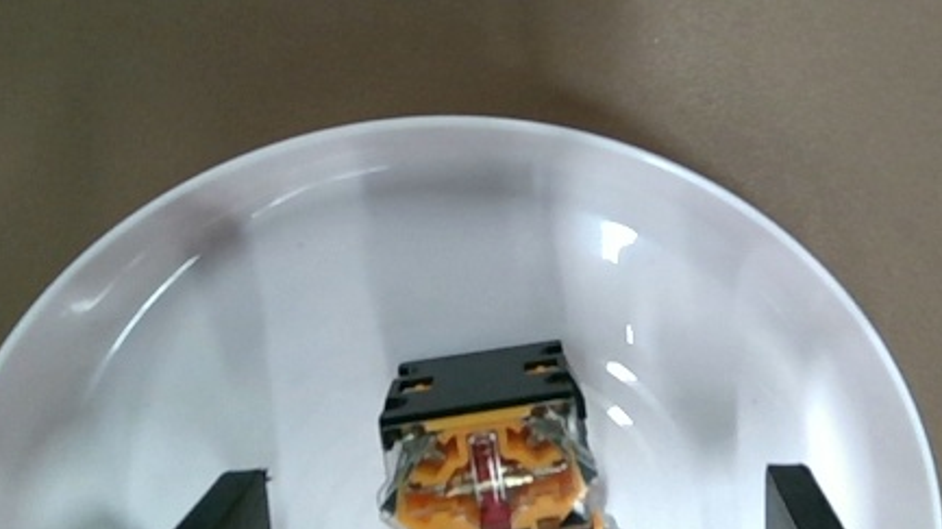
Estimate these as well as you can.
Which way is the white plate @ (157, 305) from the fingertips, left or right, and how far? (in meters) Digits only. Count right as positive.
-0.065
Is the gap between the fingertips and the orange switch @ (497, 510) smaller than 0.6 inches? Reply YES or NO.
NO.
